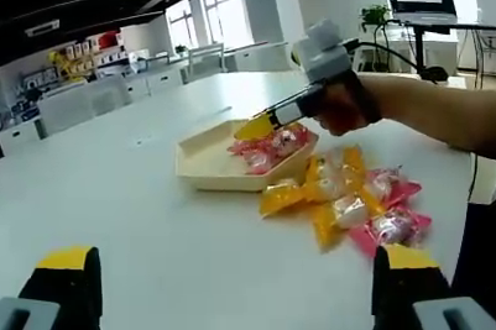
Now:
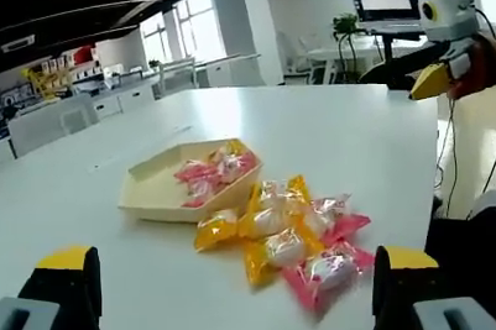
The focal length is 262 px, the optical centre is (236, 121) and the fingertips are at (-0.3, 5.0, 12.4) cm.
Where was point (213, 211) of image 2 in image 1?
[277, 179]
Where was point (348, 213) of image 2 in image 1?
[402, 180]
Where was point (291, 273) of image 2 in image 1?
[358, 232]
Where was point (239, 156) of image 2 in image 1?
[293, 131]
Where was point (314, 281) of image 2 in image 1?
[382, 237]
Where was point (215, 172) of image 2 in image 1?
[271, 145]
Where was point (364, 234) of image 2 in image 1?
[417, 199]
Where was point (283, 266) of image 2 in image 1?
[350, 226]
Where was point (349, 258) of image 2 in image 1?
[407, 219]
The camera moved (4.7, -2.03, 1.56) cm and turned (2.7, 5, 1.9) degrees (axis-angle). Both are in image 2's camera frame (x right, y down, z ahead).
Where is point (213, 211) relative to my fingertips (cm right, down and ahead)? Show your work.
In image 1: (277, 179)
Lens distortion: small
Corrected for the turn = (277, 179) rotated by (-2.7, -5, -1.9) degrees = (256, 190)
Shift in x = 256 - 213 = 43 px
Pixels from centre = 256 - 236 = 20 px
Depth = (focal length * move right - pixels from centre * move ahead) / shift = (262 * 4.7 - 20 * 1.56) / 43 = (1231.4 - 31.2) / 43 = 1200.2 / 43 = 27.9 cm
Right of the camera ≈ -2.6 cm
Down from the camera ≈ 10.1 cm
From the fingertips = (right, down, depth) - fingertips = (-2.6, 10.1, 27.9) - (-0.3, 5.0, 12.4) = (-2.3, 5.1, 15.5) cm
Would closing now pinch that exact spot? no
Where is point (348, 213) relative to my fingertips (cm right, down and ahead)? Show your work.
In image 1: (402, 180)
Lens distortion: significant, but it mostly cancels in the depth
Corrected for the turn = (402, 180) rotated by (-2.7, -5, -1.9) degrees = (375, 185)
Shift in y = 185 - 213 = -28 px
Pixels from centre = 185 - 121 = 64 px
Depth = (focal length * move down - pixels from centre * move ahead) / shift = (262 * (-2.03) - 64 * 1.56) / (-28) = (-531.86 - 99.84) / (-28) = -631.7 / (-28) = 22.6 cm
Right of the camera ≈ 10.8 cm
Down from the camera ≈ 8.9 cm
From the fingertips = (right, down, depth) - fingertips = (10.8, 8.9, 22.6) - (-0.3, 5.0, 12.4) = (11.1, 3.9, 10.2) cm
Would closing now pinch that exact spot? no
